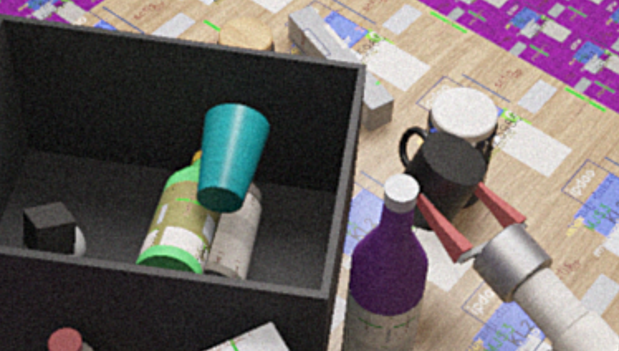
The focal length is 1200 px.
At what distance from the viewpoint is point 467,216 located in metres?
1.431

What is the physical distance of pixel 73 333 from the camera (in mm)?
1164

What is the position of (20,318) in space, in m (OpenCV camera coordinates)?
(-0.279, 0.138, 1.192)

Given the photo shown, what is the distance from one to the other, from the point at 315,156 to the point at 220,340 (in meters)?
0.302

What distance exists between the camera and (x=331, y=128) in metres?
1.353

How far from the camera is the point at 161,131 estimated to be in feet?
4.600

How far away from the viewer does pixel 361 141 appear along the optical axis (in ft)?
4.916

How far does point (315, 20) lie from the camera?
1570 millimetres

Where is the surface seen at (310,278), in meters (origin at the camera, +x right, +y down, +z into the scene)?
(0.002, 0.116, 1.363)

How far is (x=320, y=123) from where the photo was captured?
1.349 metres

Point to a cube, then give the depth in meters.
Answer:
(50, 229), 1.249 meters

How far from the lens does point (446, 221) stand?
121.9 cm
